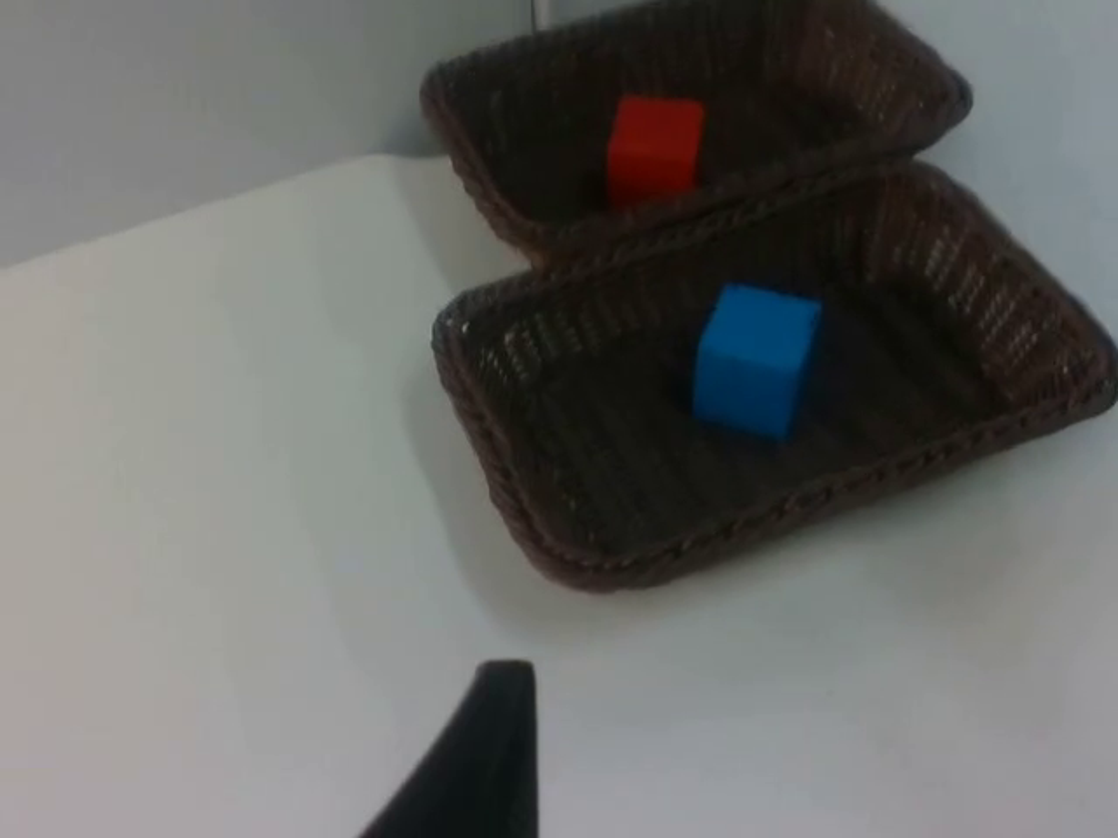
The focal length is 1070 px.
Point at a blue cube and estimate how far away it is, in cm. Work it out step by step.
Location: (755, 348)
Edge pixels: (734, 426), (769, 293)
Apparent size = sqrt((769 - 734)**2 + (426 - 293)**2) = 138 px
True size ~ 6.8 cm
Depth = focal length * true size / apparent size = 1070 * 6.8 / 138 = 52.7 cm
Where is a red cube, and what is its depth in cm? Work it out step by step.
Location: (657, 131)
Edge pixels: (608, 150), (697, 156)
Apparent size = sqrt((697 - 608)**2 + (156 - 150)**2) = 89 px
True size ~ 5.0 cm
Depth = focal length * true size / apparent size = 1070 * 5.0 / 89 = 60.1 cm
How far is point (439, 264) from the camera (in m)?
0.659
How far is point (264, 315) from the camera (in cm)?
63.8
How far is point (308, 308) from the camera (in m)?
0.641
